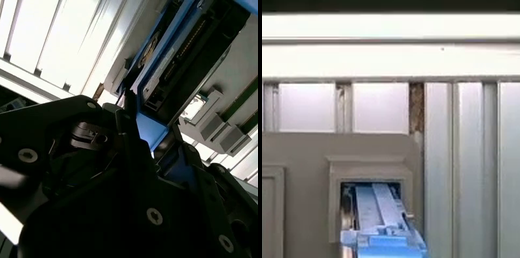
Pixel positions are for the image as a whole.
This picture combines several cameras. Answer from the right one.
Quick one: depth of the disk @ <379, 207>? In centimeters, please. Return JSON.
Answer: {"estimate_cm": 19.9}
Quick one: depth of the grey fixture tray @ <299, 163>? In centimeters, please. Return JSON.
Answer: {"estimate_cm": 27.4}
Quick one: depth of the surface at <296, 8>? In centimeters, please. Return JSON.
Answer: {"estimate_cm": 108.1}
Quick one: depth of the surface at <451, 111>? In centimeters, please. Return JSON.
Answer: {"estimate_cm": 28.9}
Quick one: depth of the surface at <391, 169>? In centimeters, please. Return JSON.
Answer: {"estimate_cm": 25.5}
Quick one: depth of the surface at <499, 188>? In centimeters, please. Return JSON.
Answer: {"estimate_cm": 29.3}
